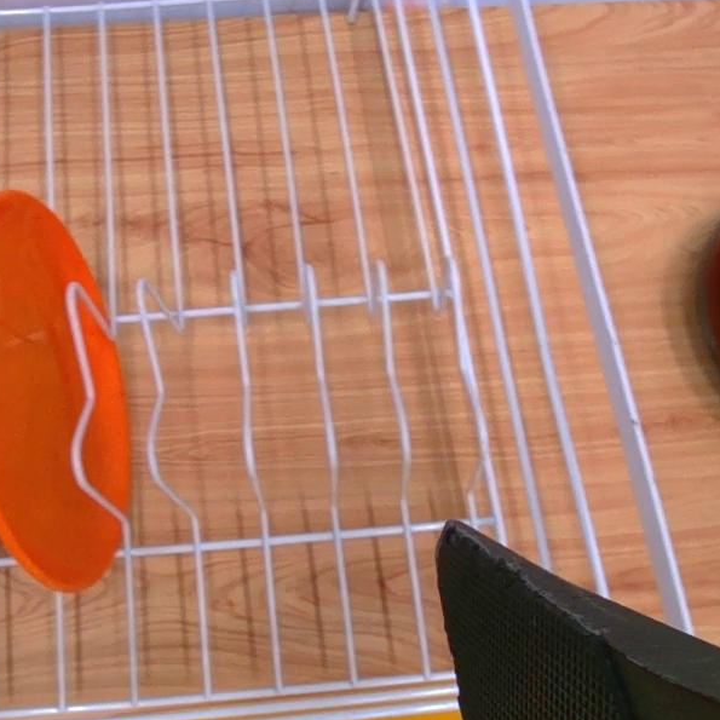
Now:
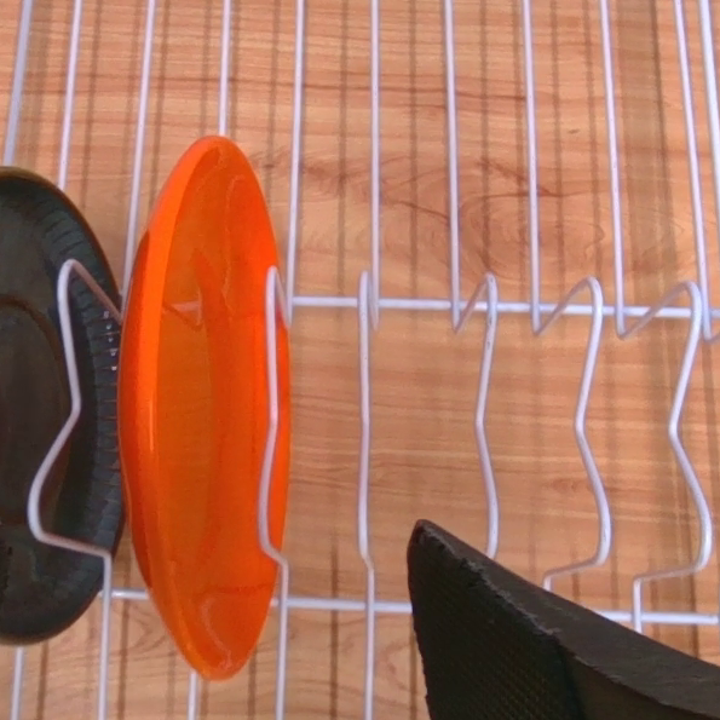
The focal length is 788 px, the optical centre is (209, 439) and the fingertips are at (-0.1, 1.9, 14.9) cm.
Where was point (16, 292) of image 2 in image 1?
out of view
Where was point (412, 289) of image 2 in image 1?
[217, 304]
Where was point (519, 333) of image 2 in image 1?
[305, 328]
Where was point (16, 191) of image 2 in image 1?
out of view
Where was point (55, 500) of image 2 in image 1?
out of view
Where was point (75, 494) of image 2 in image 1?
out of view
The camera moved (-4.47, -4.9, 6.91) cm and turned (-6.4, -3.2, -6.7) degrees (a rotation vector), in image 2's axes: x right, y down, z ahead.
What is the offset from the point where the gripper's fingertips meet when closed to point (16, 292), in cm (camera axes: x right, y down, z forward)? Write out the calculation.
Same point in image 1: out of view, so can't triangulate
Depth ≈ 22.8 cm
Right of the camera = (x - centre x) × depth / focal length = (16 - 209) × 22.8 / 788 = -5.6 cm
Down from the camera = (y - centre y) × depth / focal length = (292 - 439) × 22.8 / 788 = -4.3 cm
From the fingertips = (right, down, depth) - fingertips = (-5.6, -4.3, 22.8) - (-0.1, 1.9, 14.9) = (-5.5, -6.2, 7.9) cm
Is that point where the fingertips would close? no
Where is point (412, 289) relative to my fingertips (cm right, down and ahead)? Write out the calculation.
Same point in image 1: (217, 304)
Lens distortion: small
With the camera's turn undone = (217, 304) rotated by (6.4, 3.2, 6.7) degrees = (283, 215)
Parallax in x = 283 - 412 = -129 px
Pixels from centre = 283 - 209 = 74 px
Depth = (focal length × move right - pixels from centre × move ahead) / parallax = (788 × (-4.47) - 74 × 6.91) / (-129) = (-3522.36 - 511.34) / (-129) = -4033.7 / (-129) = 31.3 cm
Right of the camera = (x - centre x) × depth / focal length = (412 - 209) × 31.3 / 788 = 8.1 cm
Down from the camera = (y - centre y) × depth / focal length = (289 - 439) × 31.3 / 788 = -6.0 cm
From the fingertips = (right, down, depth) - fingertips = (8.1, -6.0, 31.3) - (-0.1, 1.9, 14.9) = (8.2, -7.9, 16.4) cm
Is that point where the fingertips would close? no
